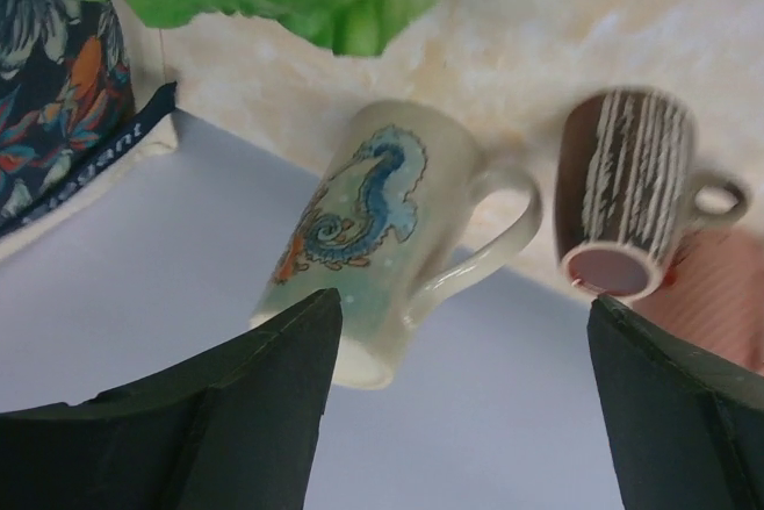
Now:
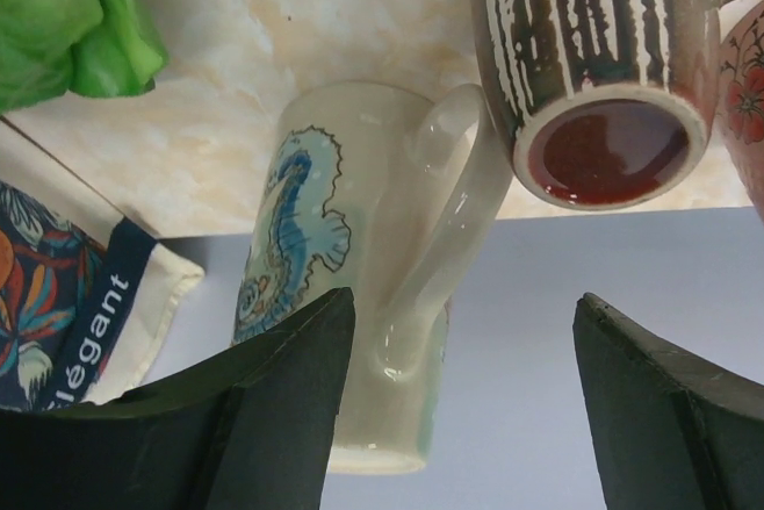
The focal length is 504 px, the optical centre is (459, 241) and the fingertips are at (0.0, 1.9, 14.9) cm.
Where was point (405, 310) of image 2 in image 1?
[429, 287]
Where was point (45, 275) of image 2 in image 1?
[103, 99]
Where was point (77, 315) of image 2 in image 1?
[100, 142]
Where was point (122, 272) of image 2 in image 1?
[143, 123]
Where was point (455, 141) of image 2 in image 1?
[491, 194]
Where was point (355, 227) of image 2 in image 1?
[422, 219]
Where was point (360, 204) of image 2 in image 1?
[428, 206]
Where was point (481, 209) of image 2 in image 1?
[501, 251]
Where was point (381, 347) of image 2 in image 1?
[408, 304]
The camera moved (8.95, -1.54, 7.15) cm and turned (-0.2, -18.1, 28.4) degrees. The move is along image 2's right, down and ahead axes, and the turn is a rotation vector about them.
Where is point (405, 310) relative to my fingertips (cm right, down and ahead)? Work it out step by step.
Same point in image 1: (429, 287)
Lens distortion: small
Without the rotation = (429, 287) rotated by (0.2, 18.1, -28.4) degrees = (611, 256)
Parallax in x = 611 − 405 = 206 px
Pixels from centre = 611 − 459 = 152 px
Depth = (focal length × move right − pixels from centre × move ahead) / parallax = (504 × 8.95 − 152 × 7.15) / 206 = (4510.8 − 1086.8) / 206 = 3424 / 206 = 16.6 cm
Right of the camera = (x − centre x) × depth / focal length = (405 − 459) × 16.6 / 504 = -1.8 cm
Down from the camera = (y − centre y) × depth / focal length = (310 − 241) × 16.6 / 504 = 2.3 cm
From the fingertips = (right, down, depth) − fingertips = (-1.8, 2.3, 16.6) − (0.0, 1.9, 14.9) = (-1.8, 0.4, 1.7) cm
Would the fingertips close on that exact spot? maybe
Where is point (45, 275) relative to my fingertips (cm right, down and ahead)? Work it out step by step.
Same point in image 1: (103, 99)
Lens distortion: small
Without the rotation = (103, 99) rotated by (0.2, 18.1, -28.4) degrees = (279, 242)
Parallax in x = 279 − 45 = 234 px
Pixels from centre = 279 − 459 = -180 px
Depth = (focal length × move right − pixels from centre × move ahead) / parallax = (504 × 8.95 − (-180) × 7.15) / 234 = (4510.8 − (-1287)) / 234 = 5797.8 / 234 = 24.8 cm
Right of the camera ≈ -20.7 cm
Down from the camera ≈ 1.7 cm
From the fingertips = (right, down, depth) − fingertips = (-20.7, 1.7, 24.8) − (0.0, 1.9, 14.9) = (-20.7, -0.2, 9.9) cm
Would the fingertips close on that exact spot? no
